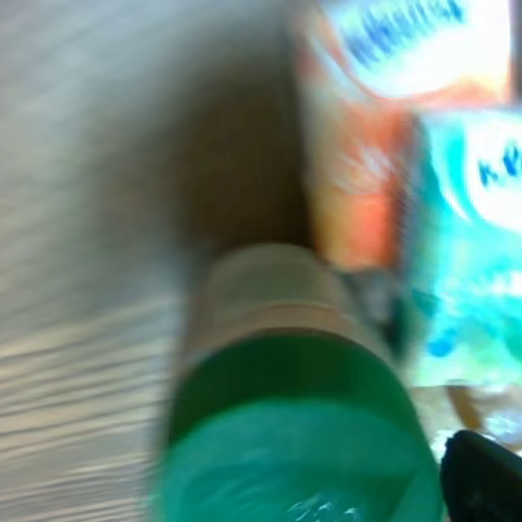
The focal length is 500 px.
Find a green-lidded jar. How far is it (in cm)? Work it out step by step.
Pixel: (300, 469)
Edges: (174, 396), (407, 396)
Size in pixels = 407 - 174 = 233 px
Real size ~ 5.0 cm
Depth = focal length * real size / size in pixels = 500 * 5.0 / 233 = 10.7 cm
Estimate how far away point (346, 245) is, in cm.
14.1
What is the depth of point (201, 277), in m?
0.18
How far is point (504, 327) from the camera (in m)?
0.13
